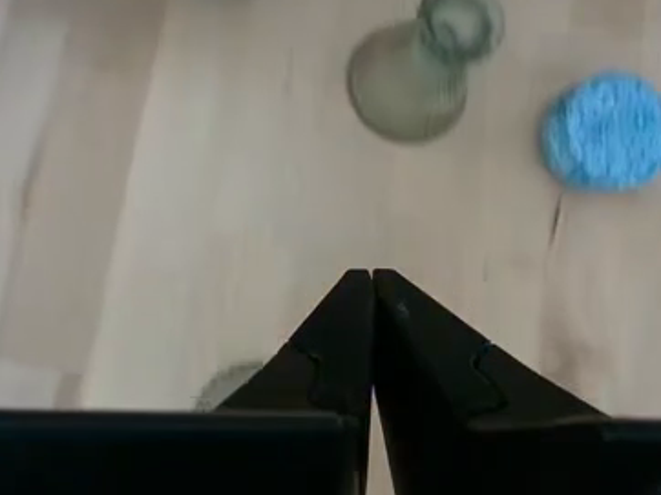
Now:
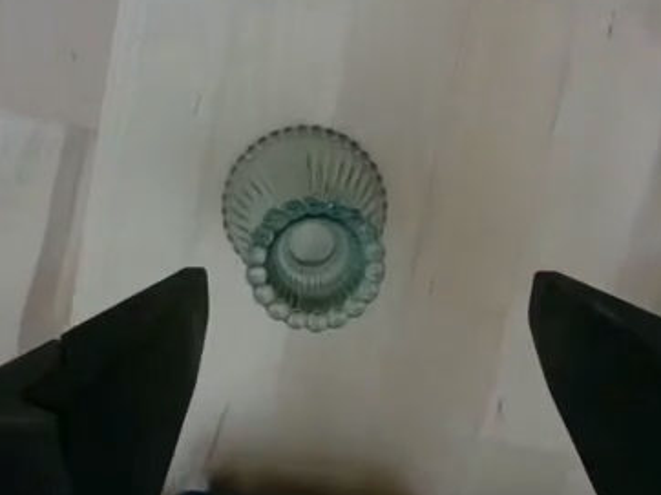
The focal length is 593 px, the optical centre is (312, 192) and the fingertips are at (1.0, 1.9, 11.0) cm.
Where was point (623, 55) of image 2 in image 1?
[500, 295]
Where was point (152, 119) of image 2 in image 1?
[131, 364]
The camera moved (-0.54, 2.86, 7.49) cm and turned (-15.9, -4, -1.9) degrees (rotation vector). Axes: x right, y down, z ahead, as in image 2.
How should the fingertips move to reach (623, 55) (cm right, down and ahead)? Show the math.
Match in image 1: (500, 295)
Lens distortion: small
Without the rotation = (500, 295) rotated by (15.9, 4, 1.9) degrees = (544, 137)
Parallax in y = 137 - 55 = 82 px
Pixels from centre = 137 - 192 = -55 px
Depth = (focal length * move down - pixels from centre * move ahead) / parallax = (593 * 2.86 - (-55) * 7.49) / 82 = (1695.98 - (-411.95)) / 82 = 2107.93 / 82 = 25.7 cm
Right of the camera = (x - centre x) * depth / focal length = (623 - 312) * 25.7 / 593 = 13.5 cm
Down from the camera = (y - centre y) * depth / focal length = (55 - 192) * 25.7 / 593 = -5.9 cm
Offset = (right, down, depth) - fingertips = (13.5, -5.9, 25.7) - (1.0, 1.9, 11.0) = (12.5, -7.8, 14.7) cm
Between the fingers? no
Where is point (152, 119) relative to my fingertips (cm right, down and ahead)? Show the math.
Match in image 1: (131, 364)
Lens distortion: small
Without the rotation = (131, 364) rotated by (15.9, 4, 1.9) degrees = (179, 188)
Parallax in y = 188 - 119 = 69 px
Pixels from centre = 188 - 192 = -4 px
Depth = (focal length * move down - pixels from centre * move ahead) / parallax = (593 * 2.86 - (-4) * 7.49) / 69 = (1695.98 - (-29.96)) / 69 = 1725.94 / 69 = 25.0 cm
Right of the camera = (x - centre x) * depth / focal length = (152 - 312) * 25.0 / 593 = -6.7 cm
Down from the camera = (y - centre y) * depth / focal length = (119 - 192) * 25.0 / 593 = -3.1 cm
Offset = (right, down, depth) - fingertips = (-6.7, -3.1, 25.0) - (1.0, 1.9, 11.0) = (-7.7, -5.0, 14.0) cm
Between the fingers? no
